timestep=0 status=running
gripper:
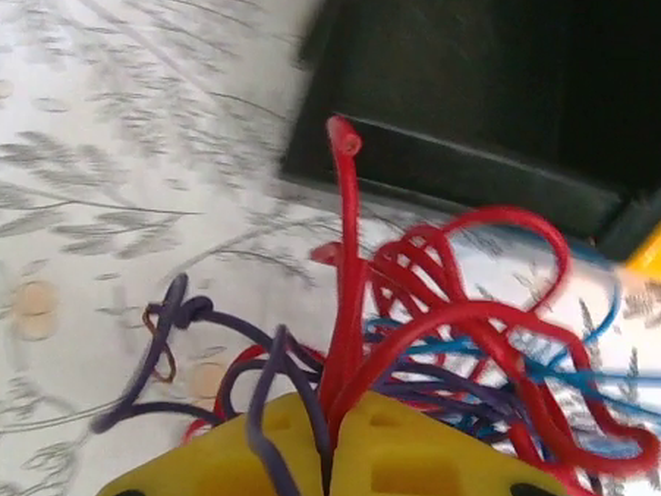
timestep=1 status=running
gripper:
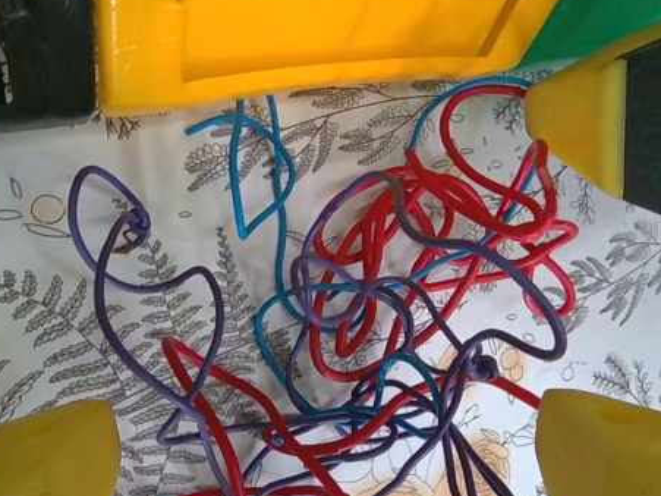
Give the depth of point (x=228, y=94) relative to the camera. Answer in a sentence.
It's roughly 124 millimetres from the lens.

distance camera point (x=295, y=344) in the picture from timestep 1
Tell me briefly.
Close to 167 millimetres.

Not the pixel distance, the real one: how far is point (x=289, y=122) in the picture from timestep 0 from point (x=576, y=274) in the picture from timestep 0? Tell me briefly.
123 millimetres

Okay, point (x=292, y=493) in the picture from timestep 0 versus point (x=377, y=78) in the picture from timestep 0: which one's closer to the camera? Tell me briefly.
Looks like point (x=292, y=493) in the picture from timestep 0.

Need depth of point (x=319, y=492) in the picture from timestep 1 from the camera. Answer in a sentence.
The depth is 163 millimetres.

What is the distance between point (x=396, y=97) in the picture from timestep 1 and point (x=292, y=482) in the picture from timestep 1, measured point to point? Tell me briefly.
Close to 121 millimetres.

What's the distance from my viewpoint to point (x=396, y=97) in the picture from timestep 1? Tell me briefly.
Roughly 185 millimetres.

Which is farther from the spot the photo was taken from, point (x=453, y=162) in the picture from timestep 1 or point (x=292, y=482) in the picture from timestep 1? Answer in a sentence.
Point (x=453, y=162) in the picture from timestep 1 is more distant.

